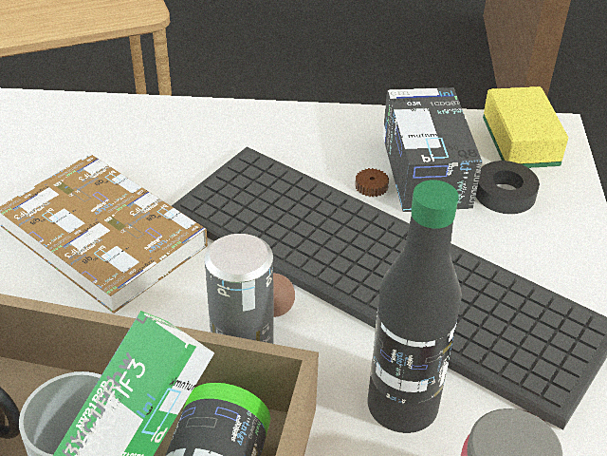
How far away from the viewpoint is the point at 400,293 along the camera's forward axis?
0.633m

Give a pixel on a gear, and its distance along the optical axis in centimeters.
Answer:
[372, 182], 94.4 centimeters

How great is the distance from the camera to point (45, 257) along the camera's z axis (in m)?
0.864

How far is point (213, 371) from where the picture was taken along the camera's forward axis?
2.367 ft

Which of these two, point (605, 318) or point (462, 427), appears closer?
point (462, 427)

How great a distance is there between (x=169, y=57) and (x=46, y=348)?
79.02 inches

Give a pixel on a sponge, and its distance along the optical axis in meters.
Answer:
(524, 126), 0.972 meters

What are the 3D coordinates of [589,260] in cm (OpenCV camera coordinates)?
(28.2, 3.2, 87.9)

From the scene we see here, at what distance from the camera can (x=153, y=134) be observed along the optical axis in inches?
40.02

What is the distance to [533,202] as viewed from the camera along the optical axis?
934 millimetres

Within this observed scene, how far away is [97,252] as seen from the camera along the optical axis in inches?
33.11

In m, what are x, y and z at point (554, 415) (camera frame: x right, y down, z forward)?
(0.205, 0.153, 0.728)

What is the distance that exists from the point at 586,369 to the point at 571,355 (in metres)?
0.017

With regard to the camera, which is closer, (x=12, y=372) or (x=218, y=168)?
(x=12, y=372)

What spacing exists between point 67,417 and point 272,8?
2357 mm

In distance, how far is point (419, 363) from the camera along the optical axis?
66.7 centimetres

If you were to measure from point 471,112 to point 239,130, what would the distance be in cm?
27.7

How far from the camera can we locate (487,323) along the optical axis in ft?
2.606

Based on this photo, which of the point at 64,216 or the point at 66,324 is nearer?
the point at 66,324
